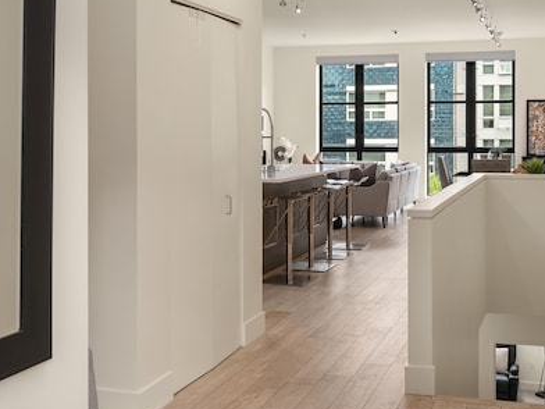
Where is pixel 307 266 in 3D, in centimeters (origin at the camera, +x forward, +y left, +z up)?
(753, -35, -60)

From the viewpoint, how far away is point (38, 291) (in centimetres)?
157

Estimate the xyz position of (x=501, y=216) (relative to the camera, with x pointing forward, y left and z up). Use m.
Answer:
(6.34, -1.92, -0.10)

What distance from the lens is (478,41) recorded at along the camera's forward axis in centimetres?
1307

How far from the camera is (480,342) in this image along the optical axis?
610 centimetres

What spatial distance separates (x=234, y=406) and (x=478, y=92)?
36.4ft

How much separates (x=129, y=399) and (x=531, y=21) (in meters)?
9.14

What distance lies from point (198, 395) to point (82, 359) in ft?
7.16

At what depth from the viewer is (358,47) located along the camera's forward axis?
45.8ft

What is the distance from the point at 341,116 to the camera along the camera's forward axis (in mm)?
14496

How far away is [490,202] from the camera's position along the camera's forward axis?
635cm

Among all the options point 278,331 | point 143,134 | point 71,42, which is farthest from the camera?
point 278,331

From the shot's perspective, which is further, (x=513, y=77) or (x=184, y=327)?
(x=513, y=77)

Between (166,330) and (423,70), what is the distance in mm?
10700

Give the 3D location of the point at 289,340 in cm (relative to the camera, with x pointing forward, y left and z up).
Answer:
(487, -11, -85)

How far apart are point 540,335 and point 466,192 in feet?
7.08

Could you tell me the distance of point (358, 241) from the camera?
30.8ft

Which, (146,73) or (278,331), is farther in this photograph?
(278,331)

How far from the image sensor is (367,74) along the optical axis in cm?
1427

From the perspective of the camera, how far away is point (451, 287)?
4700 mm

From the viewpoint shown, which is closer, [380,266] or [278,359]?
[278,359]

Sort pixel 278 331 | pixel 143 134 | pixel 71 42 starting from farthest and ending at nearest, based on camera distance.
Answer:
pixel 278 331, pixel 143 134, pixel 71 42

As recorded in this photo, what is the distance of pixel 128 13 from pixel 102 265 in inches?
44.7
